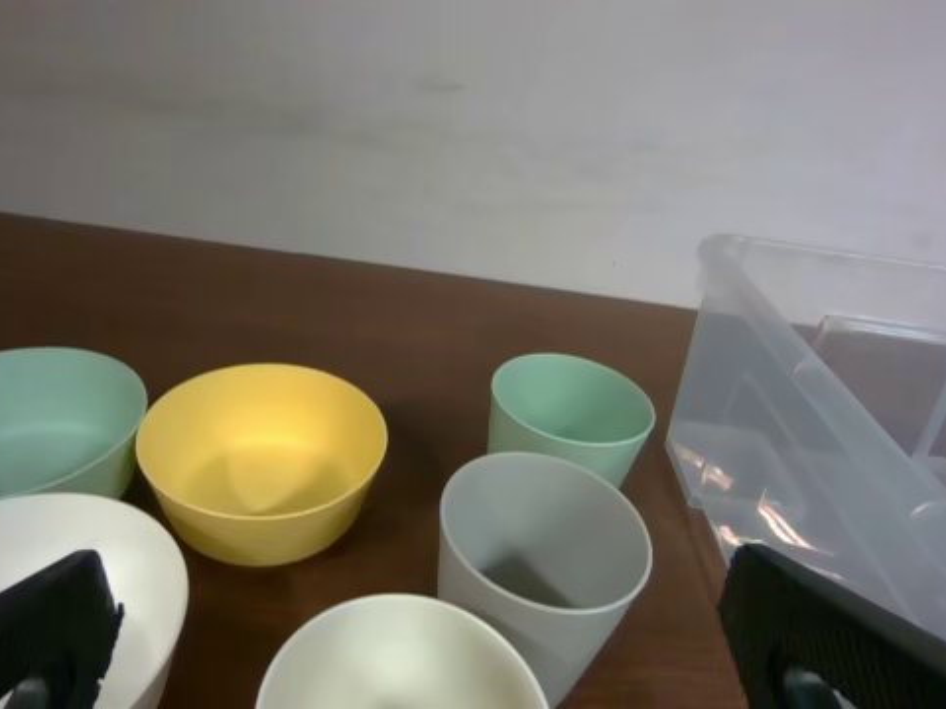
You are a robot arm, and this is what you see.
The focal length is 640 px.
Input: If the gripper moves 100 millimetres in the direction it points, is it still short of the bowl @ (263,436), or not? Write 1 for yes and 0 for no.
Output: 1
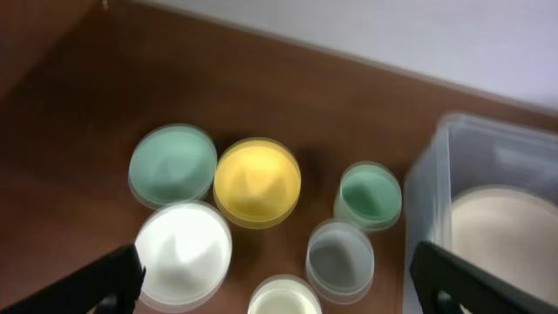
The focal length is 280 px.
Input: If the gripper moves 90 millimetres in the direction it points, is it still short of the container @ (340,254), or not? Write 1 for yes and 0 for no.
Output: 1
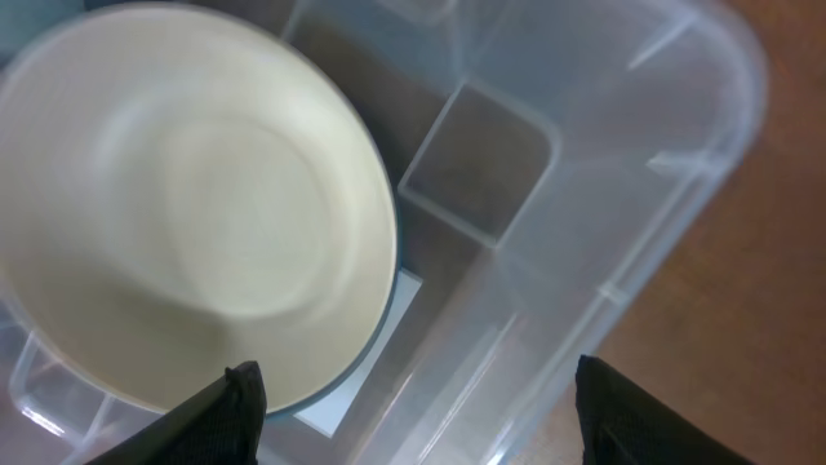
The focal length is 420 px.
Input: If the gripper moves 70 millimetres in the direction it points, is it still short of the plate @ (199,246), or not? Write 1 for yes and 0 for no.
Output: 1
